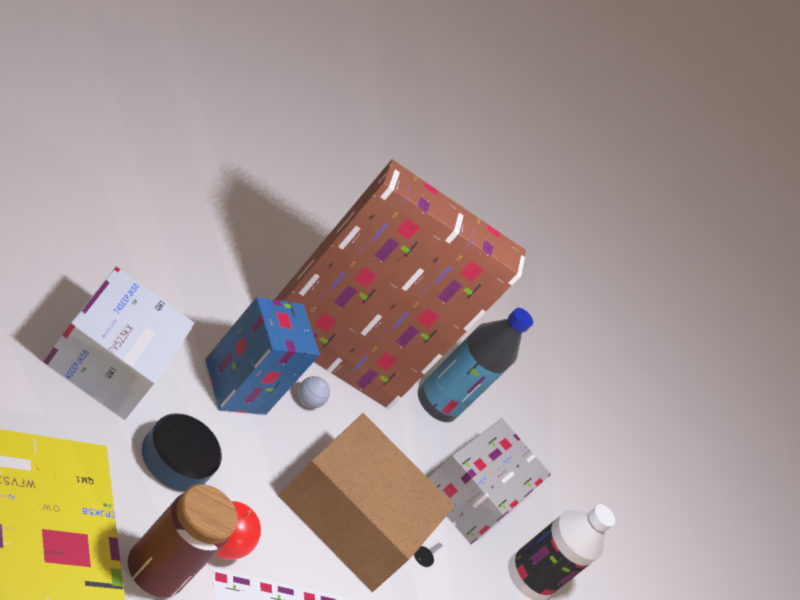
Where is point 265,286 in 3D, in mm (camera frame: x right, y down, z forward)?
(-174, -18, 1915)

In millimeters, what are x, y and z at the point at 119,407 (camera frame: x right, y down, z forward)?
(-309, 119, 1628)

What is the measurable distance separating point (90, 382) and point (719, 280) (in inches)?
53.92

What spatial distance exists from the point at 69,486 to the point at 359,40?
114.2cm

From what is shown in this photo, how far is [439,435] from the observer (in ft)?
6.329

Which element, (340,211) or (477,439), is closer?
(477,439)

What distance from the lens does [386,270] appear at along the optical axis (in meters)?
1.768

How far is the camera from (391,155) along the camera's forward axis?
2.278m

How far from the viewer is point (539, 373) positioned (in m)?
2.143

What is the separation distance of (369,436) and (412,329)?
0.518ft

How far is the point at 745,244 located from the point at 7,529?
172.4 cm

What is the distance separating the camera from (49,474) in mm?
1515

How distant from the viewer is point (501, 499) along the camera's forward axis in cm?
180.6

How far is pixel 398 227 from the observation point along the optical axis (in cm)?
172.7

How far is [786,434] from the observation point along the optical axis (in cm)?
243.5

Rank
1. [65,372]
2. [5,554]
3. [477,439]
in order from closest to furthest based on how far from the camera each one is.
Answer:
[5,554] → [65,372] → [477,439]

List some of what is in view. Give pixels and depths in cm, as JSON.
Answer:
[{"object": "key", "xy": [426, 555], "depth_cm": 177.2}, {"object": "box", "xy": [261, 356], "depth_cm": 167.1}]

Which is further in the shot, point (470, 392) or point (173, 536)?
point (470, 392)
